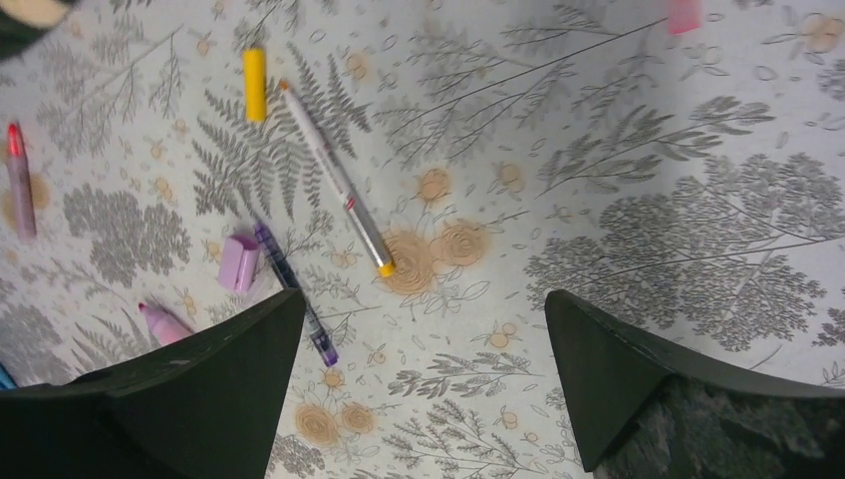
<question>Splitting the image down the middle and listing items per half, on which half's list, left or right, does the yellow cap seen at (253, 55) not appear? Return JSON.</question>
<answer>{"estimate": "right"}</answer>
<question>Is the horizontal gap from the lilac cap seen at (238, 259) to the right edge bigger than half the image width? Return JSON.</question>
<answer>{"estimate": "yes"}</answer>
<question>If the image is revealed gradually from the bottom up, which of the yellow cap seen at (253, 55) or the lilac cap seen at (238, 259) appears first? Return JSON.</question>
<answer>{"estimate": "the lilac cap"}</answer>
